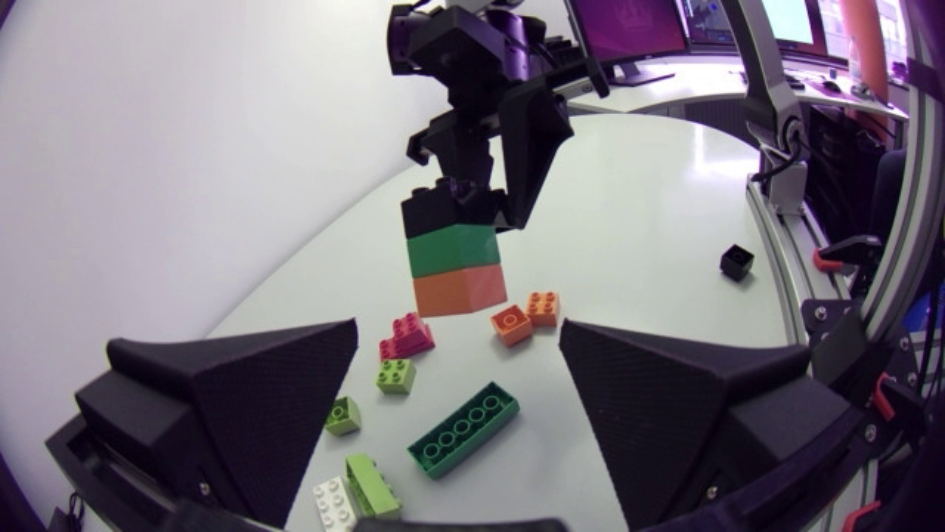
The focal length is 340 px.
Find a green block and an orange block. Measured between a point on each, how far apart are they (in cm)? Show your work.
Green block: at (448, 444), depth ~ 23.9 cm
Orange block: at (464, 290), depth ~ 14.7 cm
Offset across the image ~ 14.5 cm
Depth offset = 23.9 - 14.7 = 9.2 cm
Straight-line distance = sqrt(offset across the image**2 + depth offset**2) = sqrt(14.5**2 + 9.2**2) = 17.2 cm
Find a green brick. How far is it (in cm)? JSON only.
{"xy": [399, 371], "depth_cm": 31.5}
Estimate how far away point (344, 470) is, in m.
0.245
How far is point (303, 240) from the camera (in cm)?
76.1
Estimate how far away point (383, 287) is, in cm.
48.9
